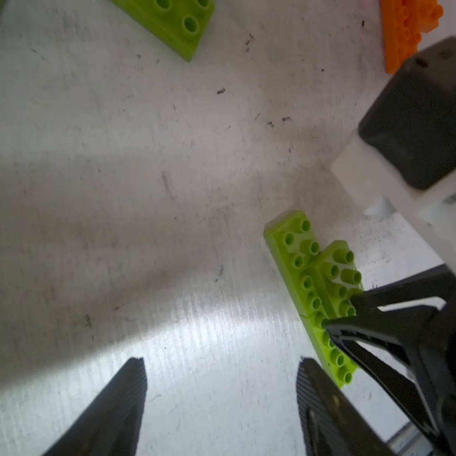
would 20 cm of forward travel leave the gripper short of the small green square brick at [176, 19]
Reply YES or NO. NO
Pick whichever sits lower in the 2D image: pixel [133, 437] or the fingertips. Pixel [133, 437]
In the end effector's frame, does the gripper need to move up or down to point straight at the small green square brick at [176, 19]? Up
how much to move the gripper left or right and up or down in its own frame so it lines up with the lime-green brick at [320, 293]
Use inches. Right by 2.7 in, then down by 1.1 in
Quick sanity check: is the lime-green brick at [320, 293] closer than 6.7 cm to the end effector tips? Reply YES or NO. NO
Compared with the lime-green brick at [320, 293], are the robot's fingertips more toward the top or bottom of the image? Bottom
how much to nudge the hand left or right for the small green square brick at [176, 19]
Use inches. Left by 0.9 in
